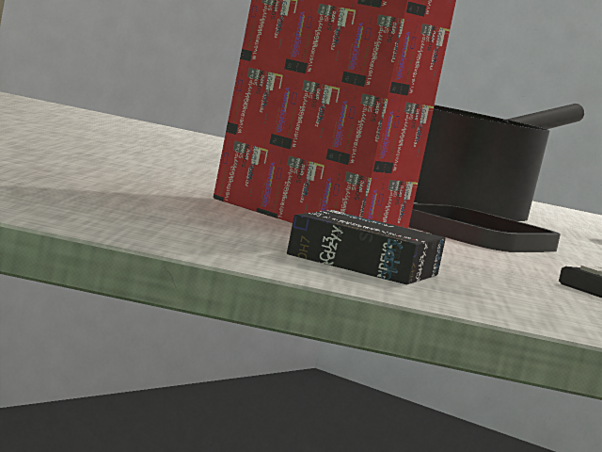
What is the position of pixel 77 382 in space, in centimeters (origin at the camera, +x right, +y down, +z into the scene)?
(-60.9, 42.7, 415.0)

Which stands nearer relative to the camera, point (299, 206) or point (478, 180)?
point (299, 206)

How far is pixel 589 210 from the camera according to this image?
4598mm

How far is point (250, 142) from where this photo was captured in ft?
3.908

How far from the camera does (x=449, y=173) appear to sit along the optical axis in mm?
1508

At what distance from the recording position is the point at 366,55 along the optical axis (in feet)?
3.671

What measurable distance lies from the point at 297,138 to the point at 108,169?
197mm

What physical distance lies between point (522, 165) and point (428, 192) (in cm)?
10.0

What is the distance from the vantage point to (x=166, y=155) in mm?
1488

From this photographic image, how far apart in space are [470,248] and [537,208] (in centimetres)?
53.2

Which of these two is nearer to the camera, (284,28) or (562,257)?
(284,28)

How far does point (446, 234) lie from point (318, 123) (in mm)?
185

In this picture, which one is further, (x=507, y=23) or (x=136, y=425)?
(x=507, y=23)

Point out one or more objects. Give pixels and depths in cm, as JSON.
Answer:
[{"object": "box", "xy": [366, 246], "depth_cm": 97.4}, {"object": "pot", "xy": [487, 159], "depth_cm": 150.6}]

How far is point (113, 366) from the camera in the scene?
426.0cm

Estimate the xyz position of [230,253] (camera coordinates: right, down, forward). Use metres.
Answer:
(-0.044, 0.017, 0.949)

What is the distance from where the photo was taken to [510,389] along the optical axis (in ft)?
15.552

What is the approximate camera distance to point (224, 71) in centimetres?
435.7
